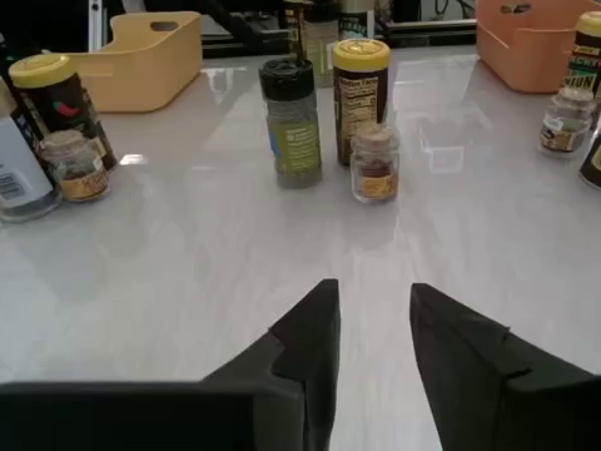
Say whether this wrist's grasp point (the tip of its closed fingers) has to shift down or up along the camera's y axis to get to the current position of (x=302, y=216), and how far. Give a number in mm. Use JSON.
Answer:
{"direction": "up", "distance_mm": 27}

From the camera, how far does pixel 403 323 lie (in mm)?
244

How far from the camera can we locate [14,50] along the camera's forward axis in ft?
2.518

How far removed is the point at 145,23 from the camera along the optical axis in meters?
0.663

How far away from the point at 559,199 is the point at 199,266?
11.57 inches

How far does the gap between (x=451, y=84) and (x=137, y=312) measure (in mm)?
464

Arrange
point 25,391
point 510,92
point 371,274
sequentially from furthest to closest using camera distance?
point 510,92 → point 371,274 → point 25,391

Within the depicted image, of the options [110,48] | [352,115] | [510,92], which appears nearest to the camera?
[352,115]

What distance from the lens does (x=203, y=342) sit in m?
0.254

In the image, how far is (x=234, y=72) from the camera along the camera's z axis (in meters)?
0.639

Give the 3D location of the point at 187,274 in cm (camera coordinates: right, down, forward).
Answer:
(-8.1, 3.6, 30.1)

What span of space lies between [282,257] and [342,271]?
47 millimetres

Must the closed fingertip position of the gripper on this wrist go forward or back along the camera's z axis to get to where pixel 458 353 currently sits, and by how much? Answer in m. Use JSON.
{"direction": "back", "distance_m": 0.037}

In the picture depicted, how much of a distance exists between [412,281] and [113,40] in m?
0.635

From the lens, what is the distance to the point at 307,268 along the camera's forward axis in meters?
0.291

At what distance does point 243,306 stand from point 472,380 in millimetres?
218

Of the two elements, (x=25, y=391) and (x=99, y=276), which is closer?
(x=25, y=391)

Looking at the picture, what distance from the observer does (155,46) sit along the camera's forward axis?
0.514 metres

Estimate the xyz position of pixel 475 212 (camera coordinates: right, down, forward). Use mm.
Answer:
(142, -11, 316)

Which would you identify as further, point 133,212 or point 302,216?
point 133,212

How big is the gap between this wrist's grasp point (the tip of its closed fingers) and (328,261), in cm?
18.7

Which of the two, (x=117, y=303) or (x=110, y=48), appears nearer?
(x=117, y=303)

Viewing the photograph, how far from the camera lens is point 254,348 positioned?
2.70 inches

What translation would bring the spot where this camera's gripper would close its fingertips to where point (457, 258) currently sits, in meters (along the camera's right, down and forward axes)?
(0.091, 0.005, 0.171)

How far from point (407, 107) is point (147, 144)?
30.6 centimetres

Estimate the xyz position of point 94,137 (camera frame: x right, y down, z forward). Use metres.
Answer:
(-0.199, -0.086, 0.412)

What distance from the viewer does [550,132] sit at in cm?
36.8
